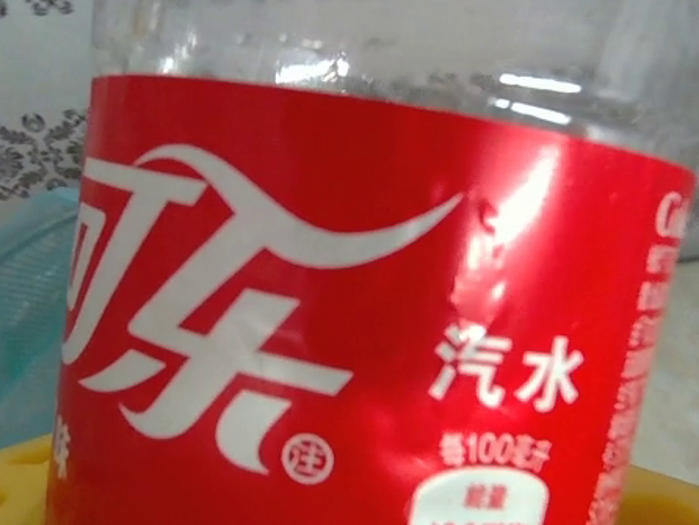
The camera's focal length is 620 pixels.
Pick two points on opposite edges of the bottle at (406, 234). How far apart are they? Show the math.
Physical size ≈ 5.7 cm
Endpoints: (80, 203), (675, 261)
Size in the image = √((675 - 80)² + (261 - 203)²) = 598 px
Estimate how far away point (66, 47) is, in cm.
35.2
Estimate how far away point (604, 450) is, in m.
0.06
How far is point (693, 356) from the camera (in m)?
0.56
